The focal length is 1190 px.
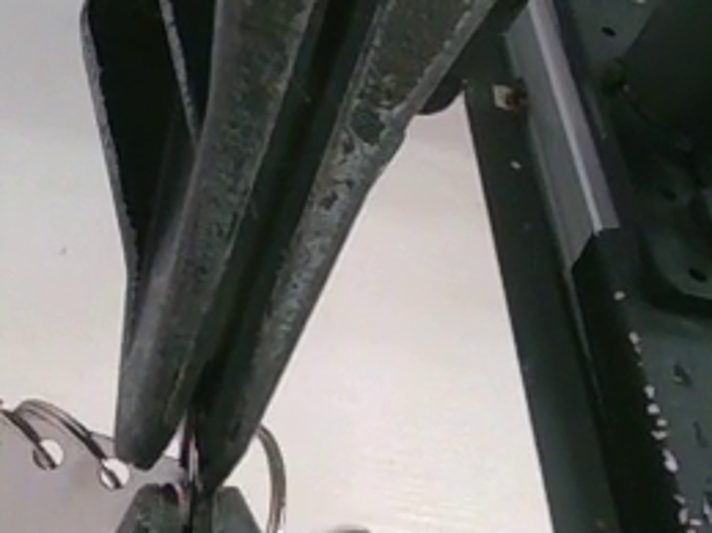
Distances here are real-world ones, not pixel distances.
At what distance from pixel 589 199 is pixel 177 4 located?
29.9 cm

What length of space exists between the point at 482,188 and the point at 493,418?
4.15 inches

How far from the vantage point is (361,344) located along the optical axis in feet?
1.137

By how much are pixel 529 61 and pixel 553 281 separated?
12.1 cm

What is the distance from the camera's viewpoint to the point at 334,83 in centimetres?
13.1

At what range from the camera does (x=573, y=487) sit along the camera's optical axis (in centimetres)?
35.1

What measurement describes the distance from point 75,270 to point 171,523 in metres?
0.208

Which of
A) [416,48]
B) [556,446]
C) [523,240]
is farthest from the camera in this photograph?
[523,240]

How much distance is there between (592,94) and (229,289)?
0.358m

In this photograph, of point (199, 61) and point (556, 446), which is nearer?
point (199, 61)

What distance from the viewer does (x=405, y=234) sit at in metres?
0.390

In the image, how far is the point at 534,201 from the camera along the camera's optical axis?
1.474 feet

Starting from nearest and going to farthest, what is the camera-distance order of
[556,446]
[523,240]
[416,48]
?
[416,48] → [556,446] → [523,240]

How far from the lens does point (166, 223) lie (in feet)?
0.483

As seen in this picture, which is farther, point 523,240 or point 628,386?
point 523,240

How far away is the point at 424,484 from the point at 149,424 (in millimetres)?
193

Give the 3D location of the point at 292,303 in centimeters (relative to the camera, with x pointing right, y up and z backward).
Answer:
(-0.7, -0.4, -13.3)

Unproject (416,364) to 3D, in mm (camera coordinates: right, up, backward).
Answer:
(17, -29, -348)

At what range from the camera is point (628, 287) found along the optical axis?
15.78 inches

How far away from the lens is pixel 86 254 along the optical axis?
33.1 centimetres

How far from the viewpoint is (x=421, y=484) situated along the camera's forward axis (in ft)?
1.038

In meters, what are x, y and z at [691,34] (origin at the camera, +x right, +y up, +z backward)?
(0.113, 0.079, -0.433)

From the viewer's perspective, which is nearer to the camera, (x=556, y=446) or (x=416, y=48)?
(x=416, y=48)
